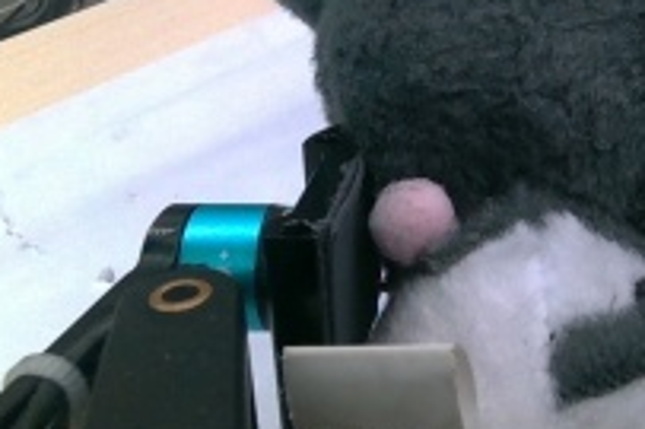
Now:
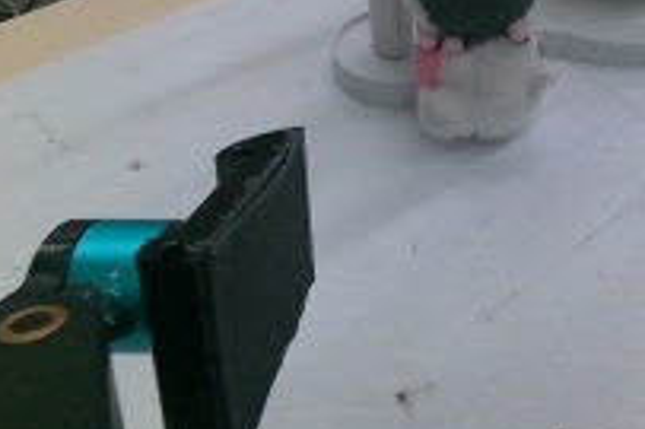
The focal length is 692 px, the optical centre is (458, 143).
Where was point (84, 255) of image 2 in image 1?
on the gripper
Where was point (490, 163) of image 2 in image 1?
hidden
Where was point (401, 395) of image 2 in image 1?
out of view
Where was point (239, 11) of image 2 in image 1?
[248, 56]
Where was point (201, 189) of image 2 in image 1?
hidden
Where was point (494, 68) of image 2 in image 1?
hidden
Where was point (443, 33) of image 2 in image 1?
hidden
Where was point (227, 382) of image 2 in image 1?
on the gripper
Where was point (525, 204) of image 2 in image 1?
hidden
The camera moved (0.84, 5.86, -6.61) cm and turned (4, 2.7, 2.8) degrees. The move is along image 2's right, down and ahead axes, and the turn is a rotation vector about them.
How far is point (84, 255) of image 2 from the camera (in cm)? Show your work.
In image 1: it moves with the camera, so can't triangulate
Depth by eye ≈ 7.8 cm
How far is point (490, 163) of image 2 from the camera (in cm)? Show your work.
In image 1: hidden, so can't triangulate
Depth by eye ≈ 29.7 cm
